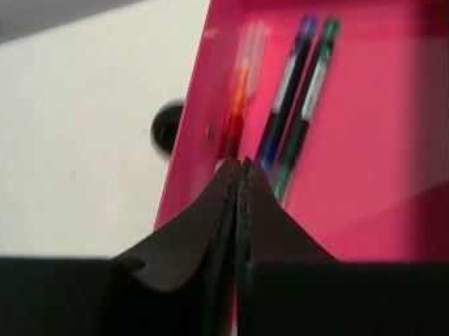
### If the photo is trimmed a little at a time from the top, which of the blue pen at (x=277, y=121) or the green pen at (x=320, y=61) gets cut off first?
the green pen

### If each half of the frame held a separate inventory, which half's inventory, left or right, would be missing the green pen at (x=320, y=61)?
left

